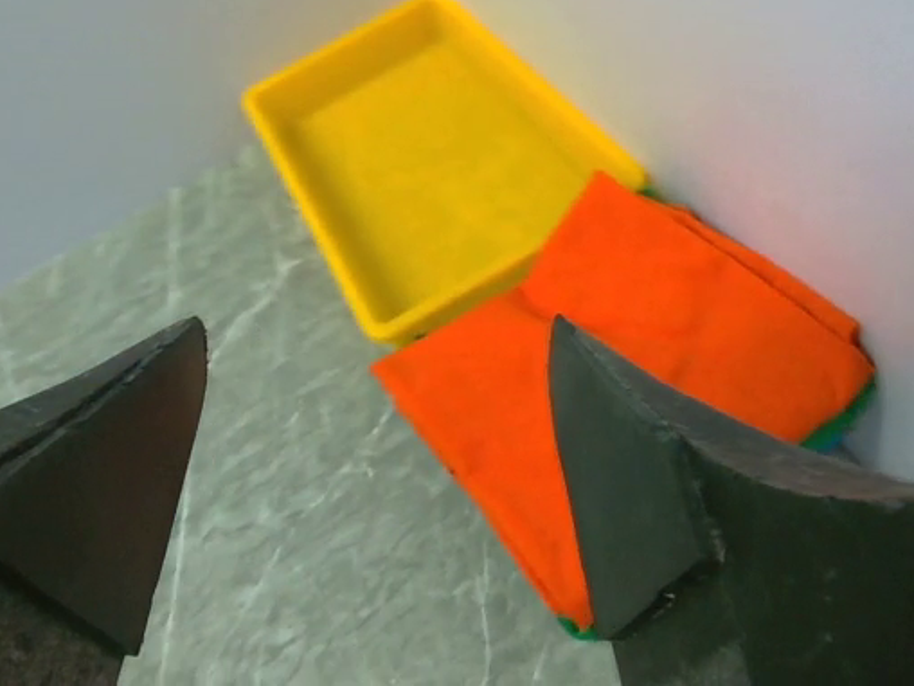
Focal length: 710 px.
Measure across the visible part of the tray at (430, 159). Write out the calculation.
Physical size ≈ 24.7 cm
Opposite edges: (309, 226), (554, 90)
Size in the image = √((554 − 309)² + (226 − 90)²) = 280 px
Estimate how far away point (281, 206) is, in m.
0.726
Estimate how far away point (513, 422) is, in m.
0.448
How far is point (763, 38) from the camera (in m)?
0.348
